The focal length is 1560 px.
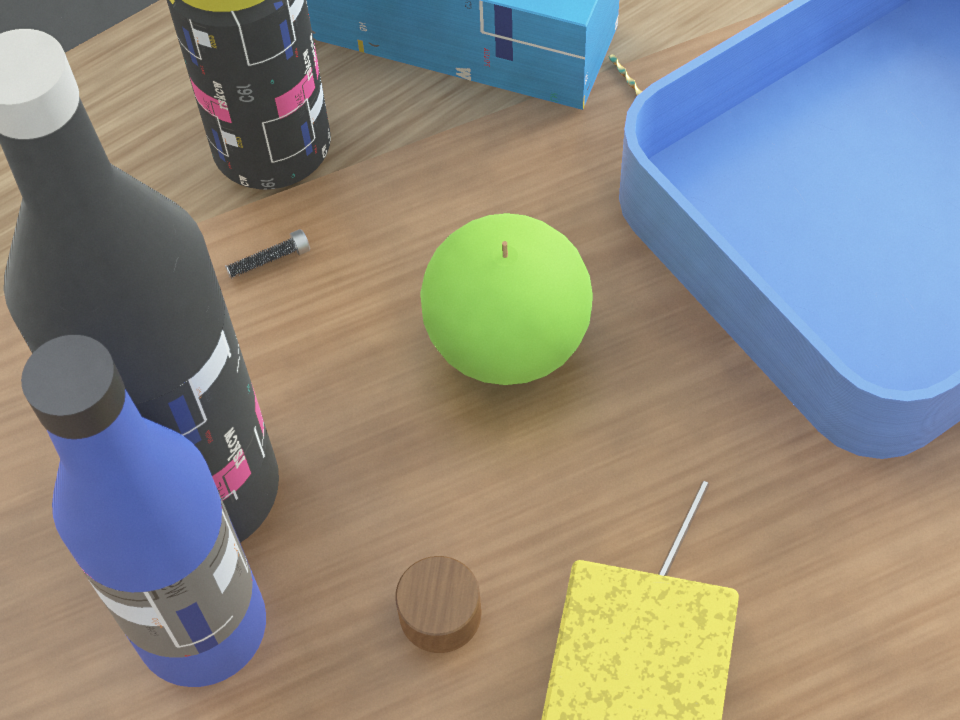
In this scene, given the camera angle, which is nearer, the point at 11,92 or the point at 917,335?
the point at 11,92

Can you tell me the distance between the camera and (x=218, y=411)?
2.068 ft

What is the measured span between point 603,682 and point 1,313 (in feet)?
1.193

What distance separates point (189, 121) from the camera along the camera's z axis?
2.787ft

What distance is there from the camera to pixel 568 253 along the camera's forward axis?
2.370ft

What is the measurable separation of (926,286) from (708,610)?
224mm

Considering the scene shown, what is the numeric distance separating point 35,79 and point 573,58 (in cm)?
38.8

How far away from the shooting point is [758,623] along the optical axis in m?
0.698

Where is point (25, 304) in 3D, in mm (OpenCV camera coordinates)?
(-163, -20, 557)

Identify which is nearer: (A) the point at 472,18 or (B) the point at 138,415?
(B) the point at 138,415

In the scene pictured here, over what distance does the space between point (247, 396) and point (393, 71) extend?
27.3 cm

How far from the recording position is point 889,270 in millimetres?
784

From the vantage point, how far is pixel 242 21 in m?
0.708

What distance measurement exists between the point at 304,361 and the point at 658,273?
0.184 metres

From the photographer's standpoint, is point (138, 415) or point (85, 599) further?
point (85, 599)

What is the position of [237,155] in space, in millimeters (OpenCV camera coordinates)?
(-124, -104, 795)

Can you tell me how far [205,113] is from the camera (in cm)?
78.0

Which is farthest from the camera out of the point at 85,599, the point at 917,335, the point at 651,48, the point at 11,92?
the point at 651,48

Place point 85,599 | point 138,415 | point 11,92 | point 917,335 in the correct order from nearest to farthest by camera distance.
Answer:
point 11,92, point 138,415, point 85,599, point 917,335

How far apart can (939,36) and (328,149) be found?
34.2 cm

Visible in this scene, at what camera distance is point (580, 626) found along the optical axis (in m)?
0.660

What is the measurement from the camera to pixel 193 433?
0.626 meters

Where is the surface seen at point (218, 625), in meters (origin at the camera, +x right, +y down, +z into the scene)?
(-0.108, 0.110, 0.645)
